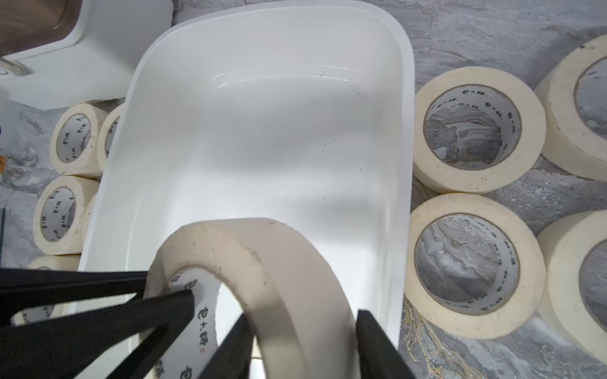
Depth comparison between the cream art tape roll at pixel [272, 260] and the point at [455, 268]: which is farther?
The point at [455, 268].
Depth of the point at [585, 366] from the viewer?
About 203 mm.
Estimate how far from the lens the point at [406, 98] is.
About 196 mm.
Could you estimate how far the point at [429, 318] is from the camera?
About 213 mm.
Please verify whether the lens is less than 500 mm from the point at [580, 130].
Yes.
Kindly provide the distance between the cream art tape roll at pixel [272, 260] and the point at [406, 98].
About 175 mm.
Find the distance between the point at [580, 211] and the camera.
About 221 mm.
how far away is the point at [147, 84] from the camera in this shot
About 320 mm.
